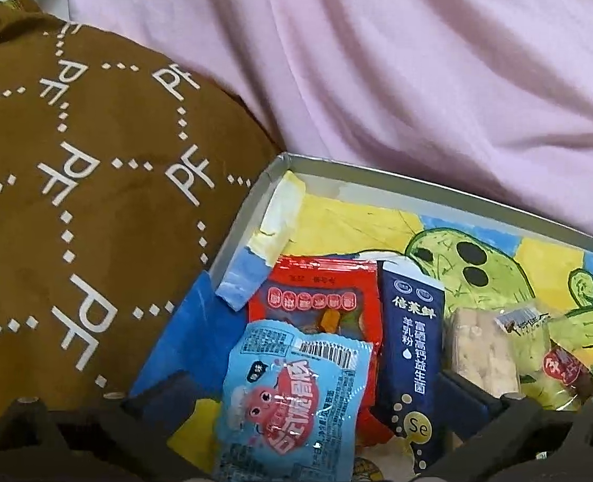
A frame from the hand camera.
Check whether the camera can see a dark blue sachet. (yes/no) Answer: Yes.
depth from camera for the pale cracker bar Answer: The camera depth at the pale cracker bar is 17.9 cm.
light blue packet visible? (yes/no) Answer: Yes.
